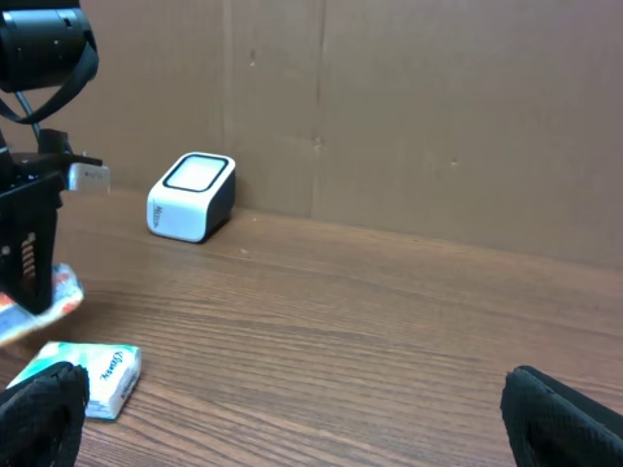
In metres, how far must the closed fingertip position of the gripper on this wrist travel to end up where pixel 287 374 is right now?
0.27

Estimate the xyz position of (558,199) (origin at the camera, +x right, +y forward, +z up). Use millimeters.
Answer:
(320, 547, 45)

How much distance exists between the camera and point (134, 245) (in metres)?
0.54

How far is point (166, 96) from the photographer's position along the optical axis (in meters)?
0.65

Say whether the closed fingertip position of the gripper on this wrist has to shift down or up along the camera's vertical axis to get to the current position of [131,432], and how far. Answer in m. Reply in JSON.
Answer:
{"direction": "down", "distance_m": 0.105}

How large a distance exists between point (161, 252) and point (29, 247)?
9.47 inches

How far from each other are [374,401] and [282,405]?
72mm

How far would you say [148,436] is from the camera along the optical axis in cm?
28.8

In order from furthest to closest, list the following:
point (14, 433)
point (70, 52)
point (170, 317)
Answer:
point (170, 317)
point (70, 52)
point (14, 433)

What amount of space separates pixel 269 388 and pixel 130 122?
0.53 meters

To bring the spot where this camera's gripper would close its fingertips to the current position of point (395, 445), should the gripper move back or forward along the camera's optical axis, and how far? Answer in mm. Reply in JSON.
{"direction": "forward", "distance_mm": 202}

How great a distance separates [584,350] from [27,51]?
1.671ft

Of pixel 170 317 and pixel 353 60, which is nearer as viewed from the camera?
pixel 170 317

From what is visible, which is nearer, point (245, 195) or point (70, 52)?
point (70, 52)

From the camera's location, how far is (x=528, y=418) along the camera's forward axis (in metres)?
0.09

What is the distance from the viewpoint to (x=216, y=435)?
29.4 centimetres

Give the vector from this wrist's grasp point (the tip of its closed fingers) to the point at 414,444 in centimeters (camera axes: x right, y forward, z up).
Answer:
(7.5, 20.3, -11.4)

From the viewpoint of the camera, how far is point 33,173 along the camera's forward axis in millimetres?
283

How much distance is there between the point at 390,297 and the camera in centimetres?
46.8

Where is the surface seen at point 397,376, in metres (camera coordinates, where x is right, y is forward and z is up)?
(0.073, 0.358, -0.121)

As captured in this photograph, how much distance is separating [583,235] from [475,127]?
20.2 cm

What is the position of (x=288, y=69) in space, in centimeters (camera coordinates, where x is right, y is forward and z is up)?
(-3.2, 57.7, 22.6)

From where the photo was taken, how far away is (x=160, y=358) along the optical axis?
35.8 cm

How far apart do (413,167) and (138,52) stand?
0.45 m

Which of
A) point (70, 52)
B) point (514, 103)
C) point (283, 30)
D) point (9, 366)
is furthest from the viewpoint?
point (283, 30)

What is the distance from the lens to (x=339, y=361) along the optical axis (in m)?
0.37

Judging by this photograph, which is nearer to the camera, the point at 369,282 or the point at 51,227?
the point at 51,227
